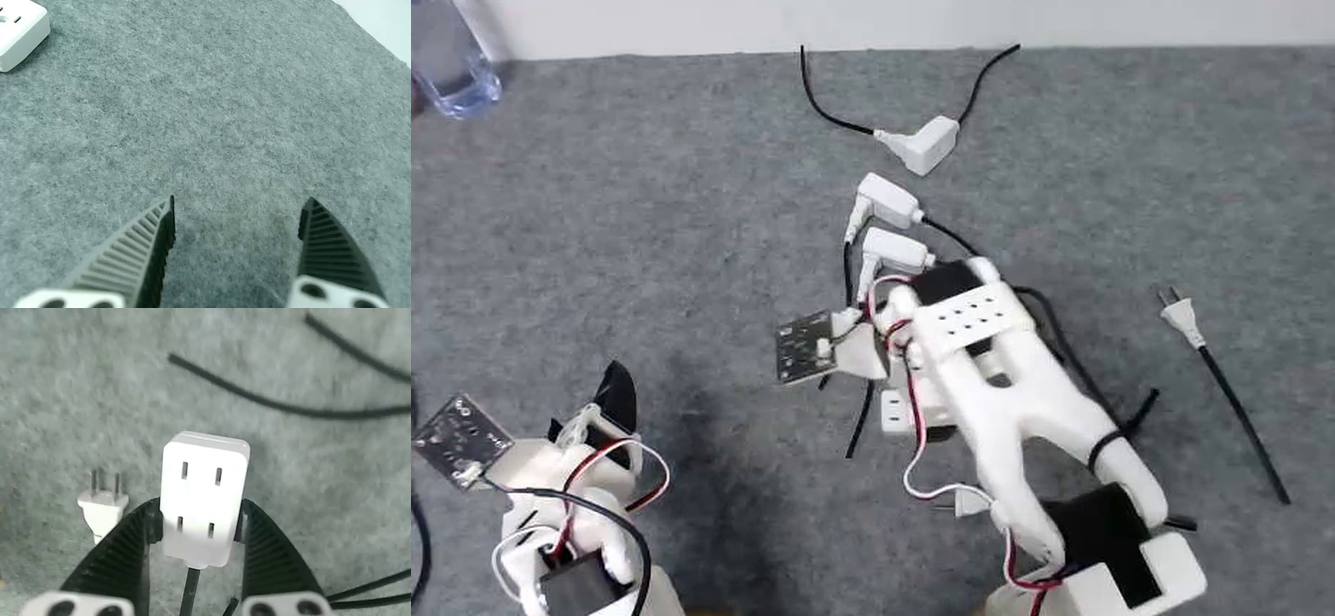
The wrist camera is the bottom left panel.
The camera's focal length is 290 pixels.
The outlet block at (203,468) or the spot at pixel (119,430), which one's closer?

The outlet block at (203,468) is in front.

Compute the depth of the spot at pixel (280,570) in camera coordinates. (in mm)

The depth is 88 mm.

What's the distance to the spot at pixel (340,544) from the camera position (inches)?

Around 6.4 in.

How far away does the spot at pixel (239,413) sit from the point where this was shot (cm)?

Roughly 13.3 cm from the viewpoint.

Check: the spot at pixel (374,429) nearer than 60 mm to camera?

No

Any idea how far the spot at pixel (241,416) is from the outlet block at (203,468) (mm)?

36 mm

